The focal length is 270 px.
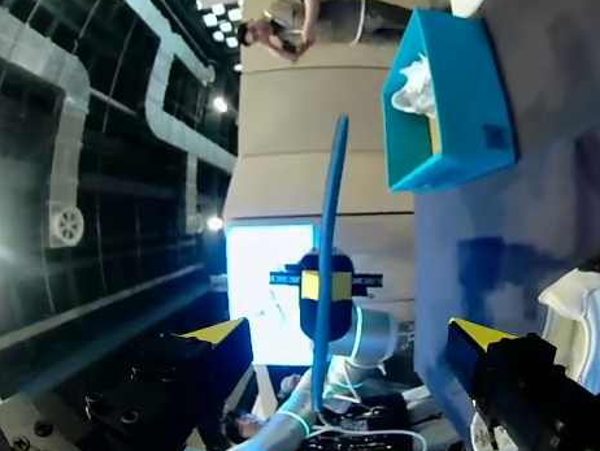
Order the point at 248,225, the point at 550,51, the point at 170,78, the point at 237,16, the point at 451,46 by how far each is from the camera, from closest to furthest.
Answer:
the point at 550,51 → the point at 451,46 → the point at 248,225 → the point at 237,16 → the point at 170,78

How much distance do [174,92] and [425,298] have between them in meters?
5.569

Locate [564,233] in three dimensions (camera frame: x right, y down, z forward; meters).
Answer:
(0.328, 0.011, 0.224)

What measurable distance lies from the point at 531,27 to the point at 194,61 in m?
6.197

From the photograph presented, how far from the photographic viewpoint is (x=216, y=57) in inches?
203.56

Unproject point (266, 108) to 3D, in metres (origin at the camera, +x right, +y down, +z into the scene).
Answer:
(-0.328, -1.040, 2.299)

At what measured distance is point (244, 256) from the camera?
1.934 meters

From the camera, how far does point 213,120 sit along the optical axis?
18.798ft

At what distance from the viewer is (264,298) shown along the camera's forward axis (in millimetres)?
1898

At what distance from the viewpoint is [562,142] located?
0.212 m

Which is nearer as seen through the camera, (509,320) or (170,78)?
(509,320)

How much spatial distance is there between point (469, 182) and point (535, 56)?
31.4cm

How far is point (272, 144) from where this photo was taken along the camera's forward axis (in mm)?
2341

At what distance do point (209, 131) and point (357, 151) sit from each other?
466.3 centimetres

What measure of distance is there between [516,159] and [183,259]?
5.826 meters

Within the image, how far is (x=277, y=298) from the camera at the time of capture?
1.892 metres

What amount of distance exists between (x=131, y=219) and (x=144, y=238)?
18.26 inches

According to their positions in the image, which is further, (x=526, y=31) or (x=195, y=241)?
(x=195, y=241)

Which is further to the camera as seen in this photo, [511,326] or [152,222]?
[152,222]

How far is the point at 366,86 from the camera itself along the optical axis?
217.3 centimetres

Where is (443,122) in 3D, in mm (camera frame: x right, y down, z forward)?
(200, -150, 333)

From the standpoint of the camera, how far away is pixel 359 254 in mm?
1971

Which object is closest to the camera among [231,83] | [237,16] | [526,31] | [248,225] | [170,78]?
[526,31]
